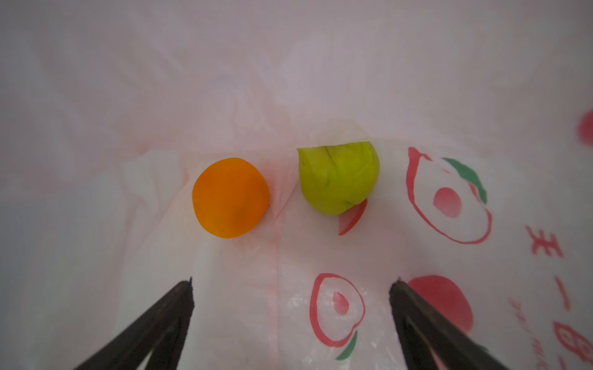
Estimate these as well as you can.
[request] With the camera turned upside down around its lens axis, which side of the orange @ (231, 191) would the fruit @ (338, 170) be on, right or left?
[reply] left
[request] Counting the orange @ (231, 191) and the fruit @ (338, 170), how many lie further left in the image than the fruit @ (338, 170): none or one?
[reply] one
